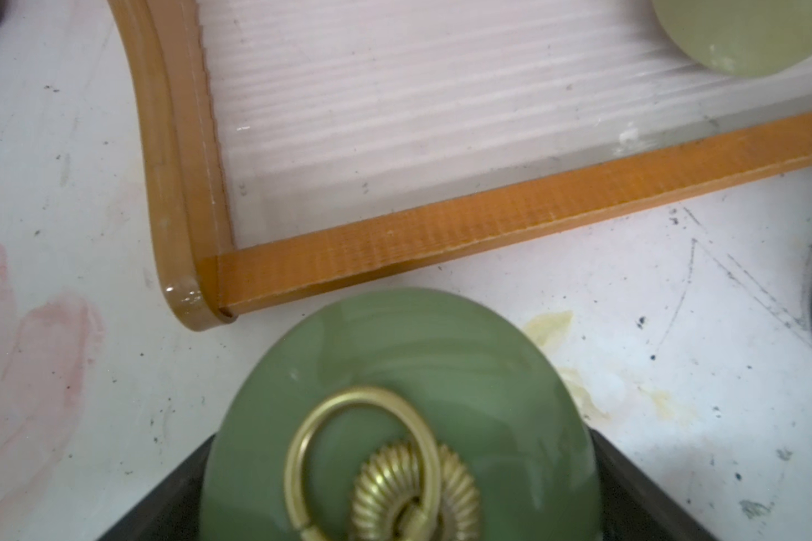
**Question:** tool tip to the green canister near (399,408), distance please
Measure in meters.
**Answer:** 0.043 m.

